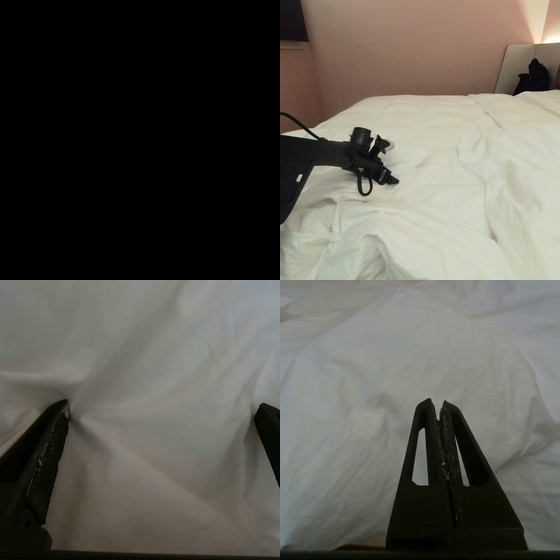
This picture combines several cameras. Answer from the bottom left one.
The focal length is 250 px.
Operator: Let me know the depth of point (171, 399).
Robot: approx. 0.136 m
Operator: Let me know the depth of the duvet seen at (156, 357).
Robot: approx. 0.143 m
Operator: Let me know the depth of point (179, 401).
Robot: approx. 0.134 m
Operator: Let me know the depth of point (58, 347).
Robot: approx. 0.147 m
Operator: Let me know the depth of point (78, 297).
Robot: approx. 0.151 m
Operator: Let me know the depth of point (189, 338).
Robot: approx. 0.144 m
